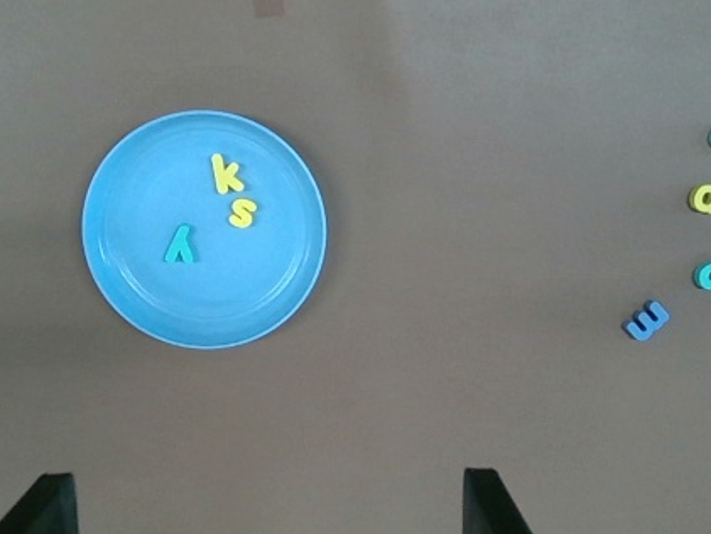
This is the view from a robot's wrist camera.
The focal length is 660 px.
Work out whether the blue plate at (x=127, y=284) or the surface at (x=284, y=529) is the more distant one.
the surface at (x=284, y=529)
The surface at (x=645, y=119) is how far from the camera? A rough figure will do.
about 23 in
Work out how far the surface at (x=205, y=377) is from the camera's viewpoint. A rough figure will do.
about 23 in
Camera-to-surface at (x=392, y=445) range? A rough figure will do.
about 24 in
